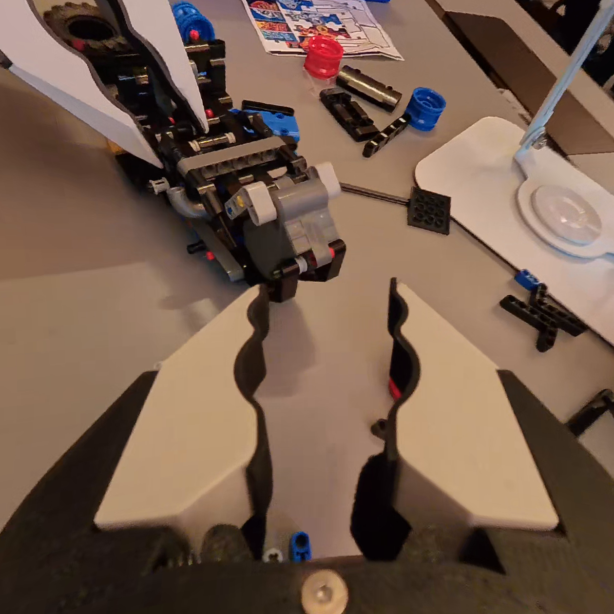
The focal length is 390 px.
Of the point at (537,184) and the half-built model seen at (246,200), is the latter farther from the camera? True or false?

False

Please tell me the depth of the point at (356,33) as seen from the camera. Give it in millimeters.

406 millimeters

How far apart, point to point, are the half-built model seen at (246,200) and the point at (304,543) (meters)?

0.142 meters

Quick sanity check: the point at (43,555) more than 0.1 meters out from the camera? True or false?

False

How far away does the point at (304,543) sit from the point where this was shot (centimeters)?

16.1 centimeters

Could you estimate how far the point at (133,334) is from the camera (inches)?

7.8 inches

